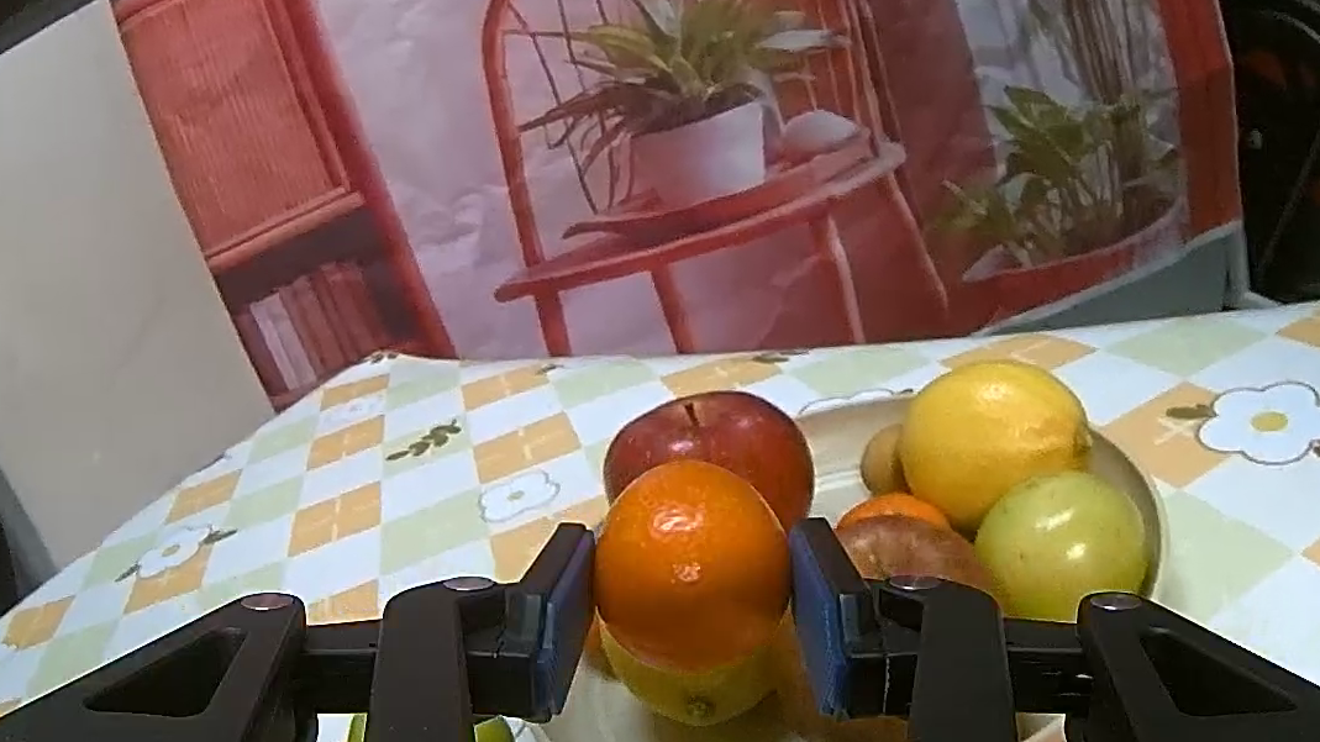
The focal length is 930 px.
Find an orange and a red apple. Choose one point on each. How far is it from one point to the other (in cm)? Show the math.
Orange: pixel (689, 574), depth ≈ 13.6 cm
Red apple: pixel (745, 435), depth ≈ 29.5 cm
Offset across the image ≈ 1.7 cm
Depth offset = 29.5 - 13.6 = 15.9 cm
Straight-line distance = √(offset across the image² + depth offset²) = √(1.7² + 15.9²) = 16.0 cm
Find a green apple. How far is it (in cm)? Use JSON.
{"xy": [1060, 541], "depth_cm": 21.7}
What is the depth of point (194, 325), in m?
1.166
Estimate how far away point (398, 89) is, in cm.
86.1
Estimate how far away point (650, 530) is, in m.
0.141
